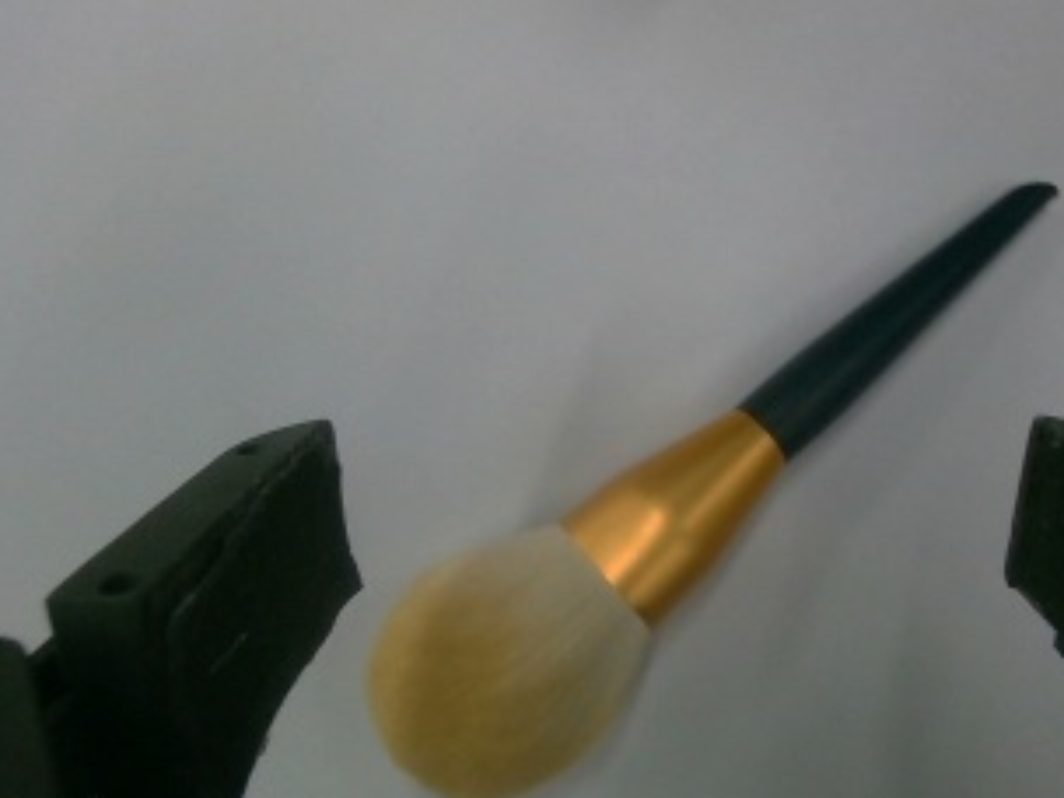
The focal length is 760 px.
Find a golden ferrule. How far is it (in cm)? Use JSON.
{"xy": [656, 523], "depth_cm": 15.2}
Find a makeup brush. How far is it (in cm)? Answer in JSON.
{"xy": [509, 656], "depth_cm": 13.5}
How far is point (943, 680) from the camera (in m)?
0.165
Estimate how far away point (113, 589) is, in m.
0.063
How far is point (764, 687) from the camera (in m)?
0.165
